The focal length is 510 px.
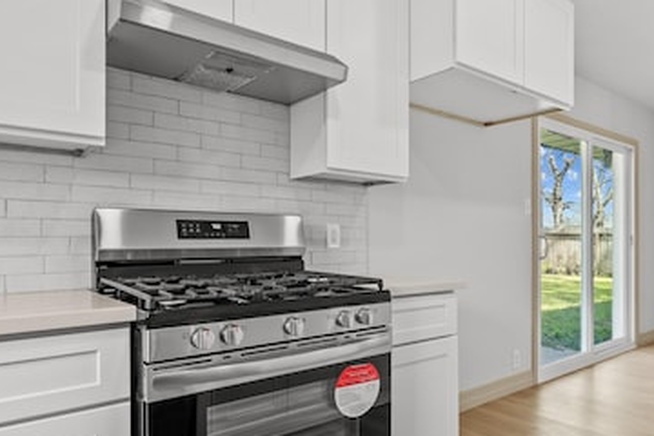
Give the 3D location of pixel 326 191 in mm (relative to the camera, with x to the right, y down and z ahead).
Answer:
(14, -121, 2556)

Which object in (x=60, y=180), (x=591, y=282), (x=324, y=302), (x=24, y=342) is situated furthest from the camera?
(x=591, y=282)

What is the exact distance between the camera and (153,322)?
4.55 feet

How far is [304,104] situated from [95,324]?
133cm

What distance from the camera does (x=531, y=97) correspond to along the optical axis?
261 centimetres

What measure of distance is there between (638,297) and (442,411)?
3.81m

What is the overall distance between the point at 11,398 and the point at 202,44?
1.12 meters

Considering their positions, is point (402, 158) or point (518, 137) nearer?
point (402, 158)

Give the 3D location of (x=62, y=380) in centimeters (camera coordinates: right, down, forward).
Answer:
(-62, 40, 135)

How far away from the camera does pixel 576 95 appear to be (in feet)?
13.9

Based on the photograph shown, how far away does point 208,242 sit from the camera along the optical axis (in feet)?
7.01

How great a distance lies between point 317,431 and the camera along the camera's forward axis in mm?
1635

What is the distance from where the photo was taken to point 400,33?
242cm

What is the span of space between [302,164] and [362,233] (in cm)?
54

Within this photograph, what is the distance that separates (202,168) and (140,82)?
1.23 feet

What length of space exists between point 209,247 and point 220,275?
0.12 meters

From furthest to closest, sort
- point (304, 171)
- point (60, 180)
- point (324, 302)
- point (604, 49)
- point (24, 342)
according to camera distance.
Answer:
point (604, 49), point (304, 171), point (60, 180), point (324, 302), point (24, 342)

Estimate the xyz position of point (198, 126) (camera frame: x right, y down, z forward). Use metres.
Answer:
(-0.49, -0.36, 2.24)

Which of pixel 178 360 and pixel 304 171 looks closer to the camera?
pixel 178 360

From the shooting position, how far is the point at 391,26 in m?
2.39

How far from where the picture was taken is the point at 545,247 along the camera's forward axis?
13.0 feet

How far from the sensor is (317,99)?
89.2 inches

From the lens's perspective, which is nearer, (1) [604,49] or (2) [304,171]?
(2) [304,171]
